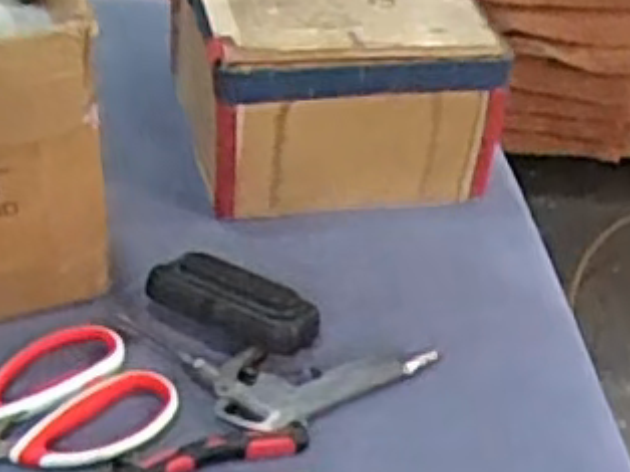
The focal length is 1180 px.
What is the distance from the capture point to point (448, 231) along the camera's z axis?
0.852 m

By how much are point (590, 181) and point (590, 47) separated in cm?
32.1

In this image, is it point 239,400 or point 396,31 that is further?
point 396,31

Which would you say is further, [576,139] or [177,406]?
[576,139]

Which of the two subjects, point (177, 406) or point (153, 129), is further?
point (153, 129)

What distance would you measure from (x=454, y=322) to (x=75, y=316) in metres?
0.241

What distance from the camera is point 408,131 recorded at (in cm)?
84.4

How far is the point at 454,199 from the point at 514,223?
0.050 m

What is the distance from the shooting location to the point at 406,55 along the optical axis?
2.654 feet

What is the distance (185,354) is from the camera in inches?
28.72

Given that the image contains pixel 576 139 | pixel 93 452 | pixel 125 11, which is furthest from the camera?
pixel 576 139

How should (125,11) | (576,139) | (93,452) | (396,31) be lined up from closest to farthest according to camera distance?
(93,452)
(396,31)
(125,11)
(576,139)

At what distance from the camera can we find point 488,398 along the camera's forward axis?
2.390ft

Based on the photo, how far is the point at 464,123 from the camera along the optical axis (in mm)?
850

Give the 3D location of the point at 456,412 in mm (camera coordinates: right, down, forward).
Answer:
(86, 107, 713)

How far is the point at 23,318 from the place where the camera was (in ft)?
2.436

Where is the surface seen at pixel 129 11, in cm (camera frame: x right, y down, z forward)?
(-17.7, -21.5, 114.5)

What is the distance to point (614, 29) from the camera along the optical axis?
2097 mm

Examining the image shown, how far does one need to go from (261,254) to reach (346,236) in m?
0.067

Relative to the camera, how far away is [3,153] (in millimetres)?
671

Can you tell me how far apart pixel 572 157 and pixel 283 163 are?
149.3cm

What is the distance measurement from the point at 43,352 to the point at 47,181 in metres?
0.101

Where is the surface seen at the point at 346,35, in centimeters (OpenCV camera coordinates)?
(2.2, -14.1, 83.0)
